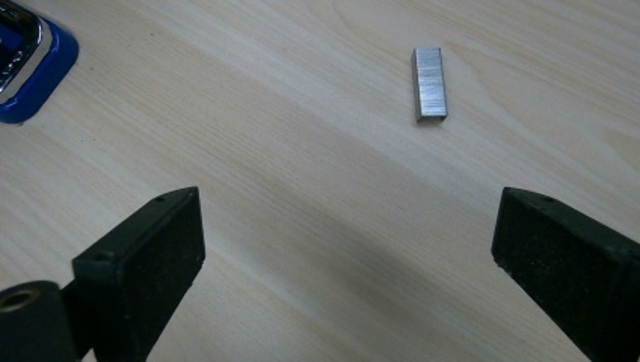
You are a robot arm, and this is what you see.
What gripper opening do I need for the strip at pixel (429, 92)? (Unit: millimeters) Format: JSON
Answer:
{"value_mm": 14}
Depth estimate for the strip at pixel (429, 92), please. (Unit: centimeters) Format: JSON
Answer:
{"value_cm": 15.2}
